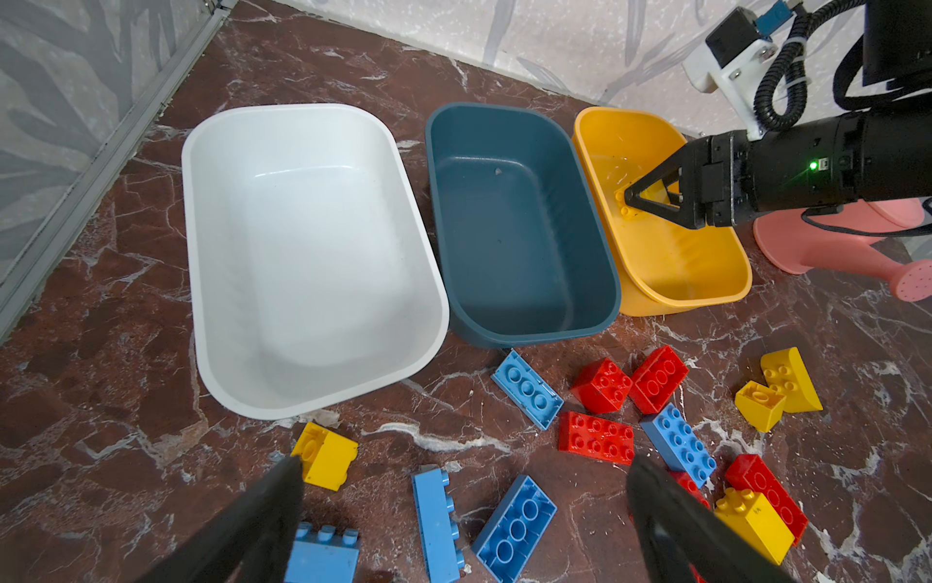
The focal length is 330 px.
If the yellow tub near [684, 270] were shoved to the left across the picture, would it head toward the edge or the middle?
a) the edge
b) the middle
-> b
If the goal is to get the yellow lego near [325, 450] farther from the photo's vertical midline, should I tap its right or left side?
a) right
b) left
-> a
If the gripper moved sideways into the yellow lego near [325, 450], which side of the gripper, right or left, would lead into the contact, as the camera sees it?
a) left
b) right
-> a
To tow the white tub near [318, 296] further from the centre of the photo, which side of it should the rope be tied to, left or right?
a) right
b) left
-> b
